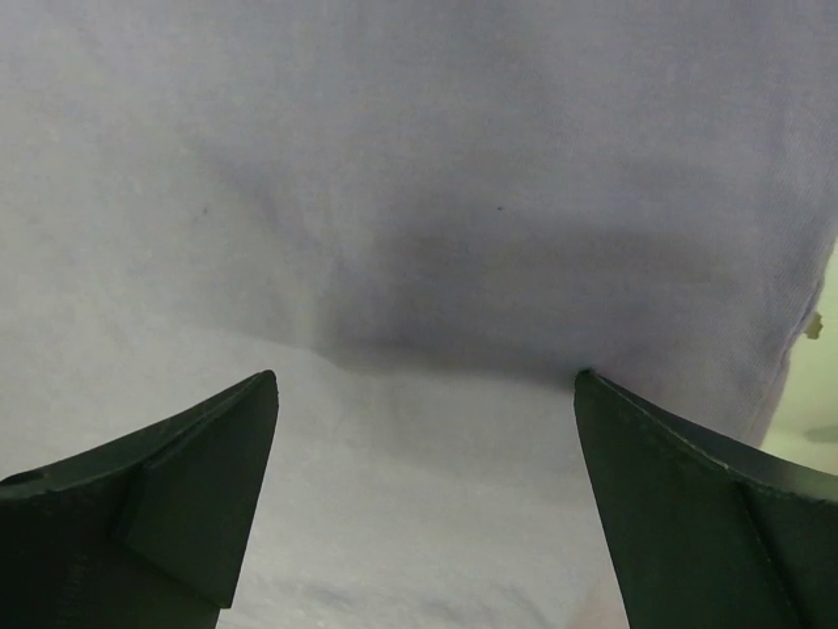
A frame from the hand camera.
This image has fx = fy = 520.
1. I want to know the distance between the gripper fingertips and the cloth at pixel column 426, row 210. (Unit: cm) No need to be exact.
Distance is 5 centimeters.
